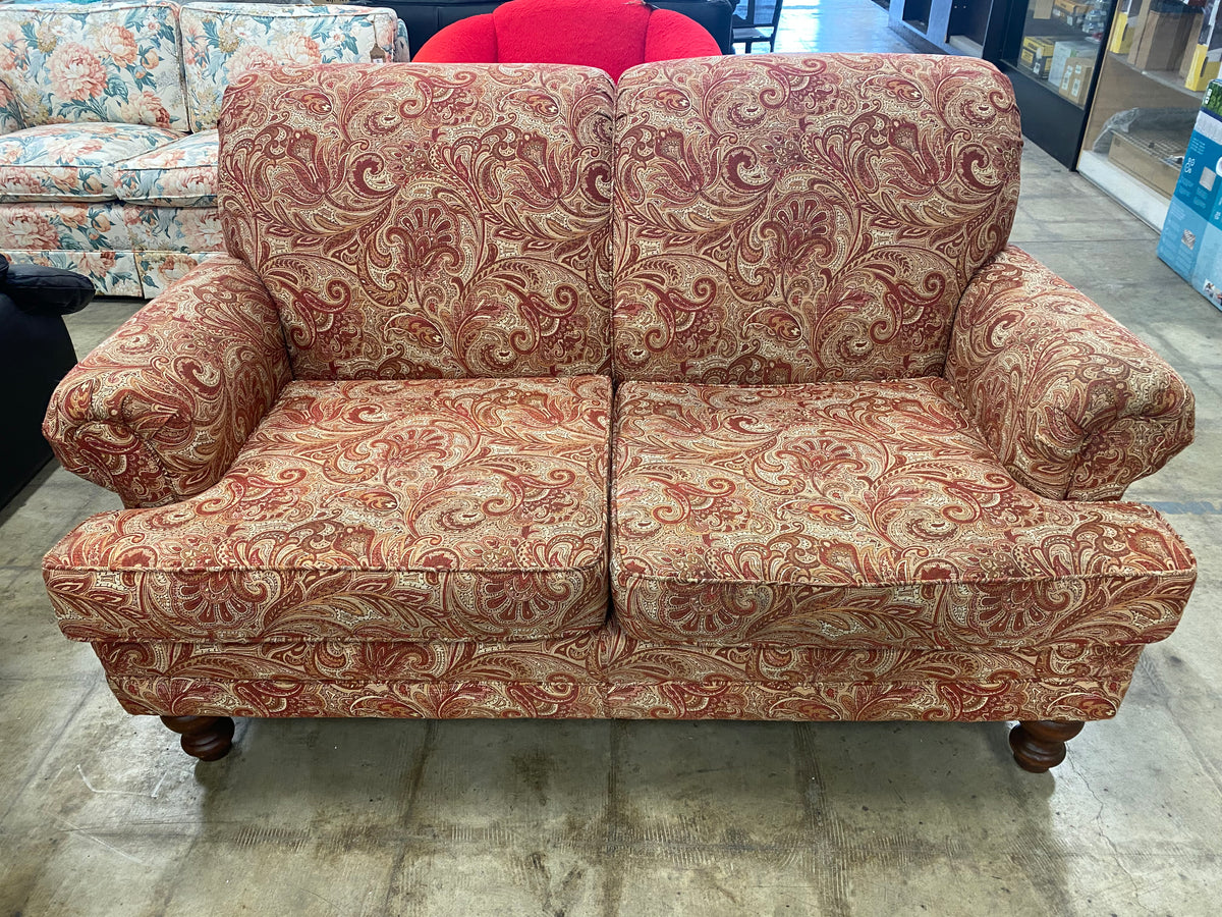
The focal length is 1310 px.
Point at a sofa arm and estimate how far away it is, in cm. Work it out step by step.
Location: (1063, 385)
Edges: (965, 289), (1151, 473)
Size in pixels = sqrt((1151 - 965)^2 + (473 - 289)^2) = 262 px
Real size ≈ 34.7 cm
Depth = focal length * real size / size in pixels = 1310 * 34.7 / 262 = 173.5 cm
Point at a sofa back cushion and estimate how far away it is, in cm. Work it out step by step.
Location: (804, 212)
Edges: (617, 274), (1020, 142)
Size in pixels = sqrt((1020 - 617)^2 + (274 - 142)^2) = 424 px
Real size ≈ 64.5 cm
Depth = focal length * real size / size in pixels = 1310 * 64.5 / 424 = 199.3 cm
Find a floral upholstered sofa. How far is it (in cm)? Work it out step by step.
Location: (625, 415)
Edges: (53, 415), (1190, 415)
Size in pixels = 1190 - 53 = 1137 px
Real size ≈ 159.4 cm
Depth = focal length * real size / size in pixels = 1310 * 159.4 / 1137 = 183.7 cm
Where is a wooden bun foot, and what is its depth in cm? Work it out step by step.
Location: (1041, 744)
Edges: (1014, 753), (1084, 723)
Size in pixels = sqrt((1084 - 1014)^2 + (753 - 723)^2) = 76 px
Real size ≈ 10.5 cm
Depth = focal length * real size / size in pixels = 1310 * 10.5 / 76 = 181.0 cm
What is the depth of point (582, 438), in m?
1.887
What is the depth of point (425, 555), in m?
1.653
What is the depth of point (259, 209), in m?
2.010
